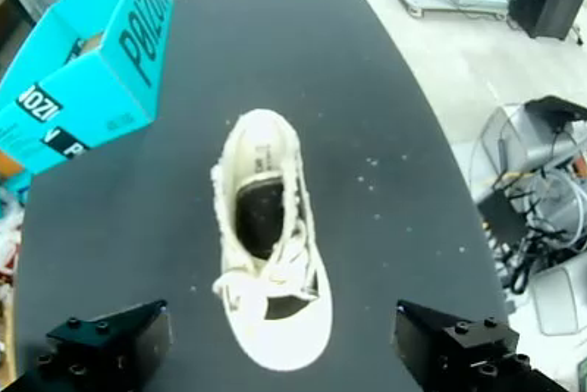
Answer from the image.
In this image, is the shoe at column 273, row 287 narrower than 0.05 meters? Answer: No.
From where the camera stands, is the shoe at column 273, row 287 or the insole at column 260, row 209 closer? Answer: shoe
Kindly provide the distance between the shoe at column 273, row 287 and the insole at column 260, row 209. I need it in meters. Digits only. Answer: 0.069
